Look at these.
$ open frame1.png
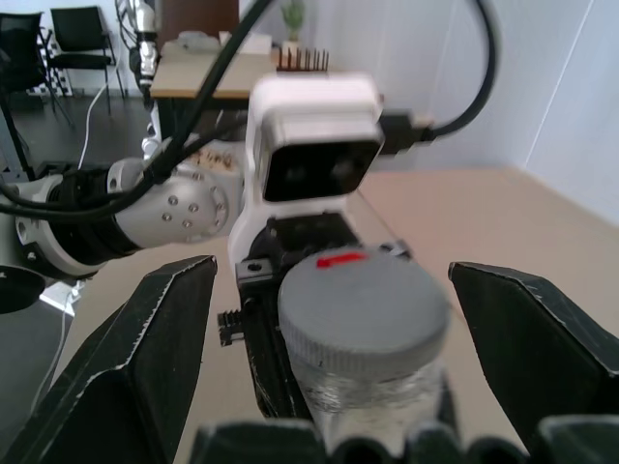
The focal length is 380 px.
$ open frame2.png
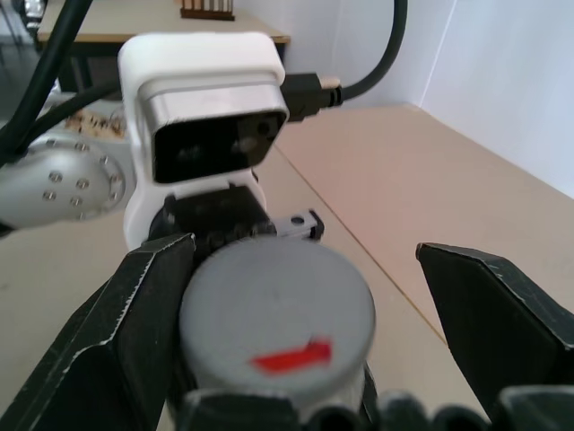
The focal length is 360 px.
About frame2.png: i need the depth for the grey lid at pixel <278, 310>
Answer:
approx. 0.085 m
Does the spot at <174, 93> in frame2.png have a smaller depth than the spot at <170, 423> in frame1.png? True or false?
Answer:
false
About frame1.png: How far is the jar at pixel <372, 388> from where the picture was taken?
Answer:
approx. 0.091 m
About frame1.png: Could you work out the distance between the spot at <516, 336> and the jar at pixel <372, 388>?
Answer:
approx. 0.034 m
